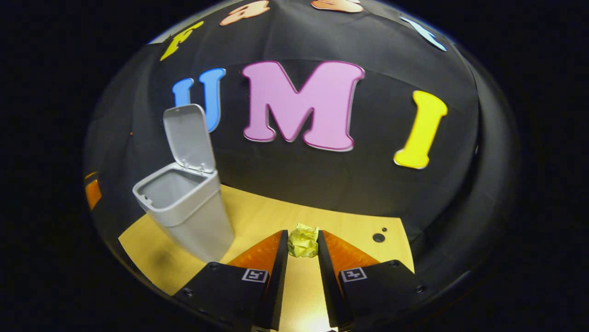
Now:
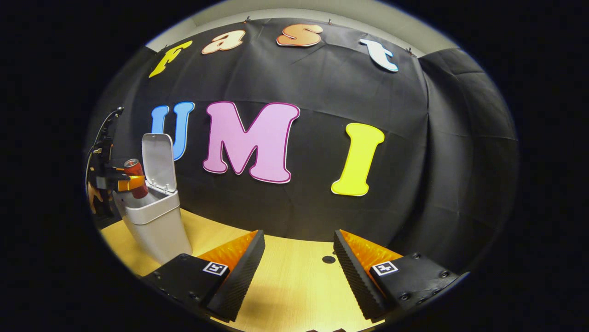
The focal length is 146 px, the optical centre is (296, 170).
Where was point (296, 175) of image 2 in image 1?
[358, 143]
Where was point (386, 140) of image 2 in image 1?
[448, 113]
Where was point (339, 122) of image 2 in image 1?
[405, 88]
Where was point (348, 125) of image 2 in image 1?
[414, 92]
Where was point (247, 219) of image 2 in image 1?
[297, 191]
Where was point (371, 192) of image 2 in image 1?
[429, 166]
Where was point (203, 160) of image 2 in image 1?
[243, 128]
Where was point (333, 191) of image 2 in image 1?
[395, 161]
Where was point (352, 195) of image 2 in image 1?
[413, 167]
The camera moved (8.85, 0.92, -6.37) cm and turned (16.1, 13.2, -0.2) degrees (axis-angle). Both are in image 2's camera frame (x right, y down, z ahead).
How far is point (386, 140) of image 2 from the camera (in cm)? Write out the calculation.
In image 1: (448, 113)
Lens distortion: too large to triangulate
Depth by eye ~ 46.7 cm
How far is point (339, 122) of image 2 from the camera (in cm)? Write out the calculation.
In image 1: (405, 88)
Lens distortion: too large to triangulate
Depth by eye ~ 45.1 cm
